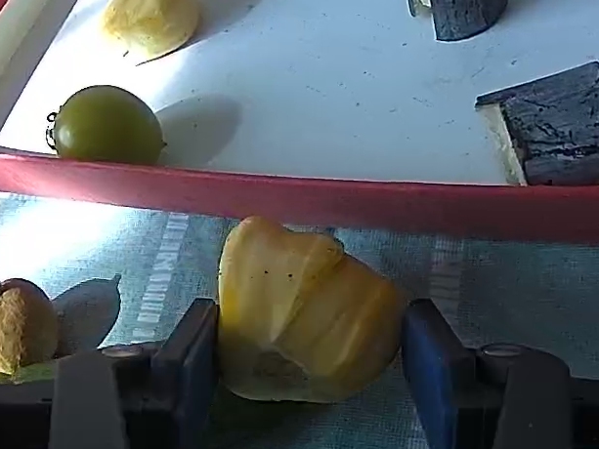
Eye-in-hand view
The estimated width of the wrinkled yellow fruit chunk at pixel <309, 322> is 0.032 m.
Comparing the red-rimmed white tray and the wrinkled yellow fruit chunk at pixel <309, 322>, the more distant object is the red-rimmed white tray.
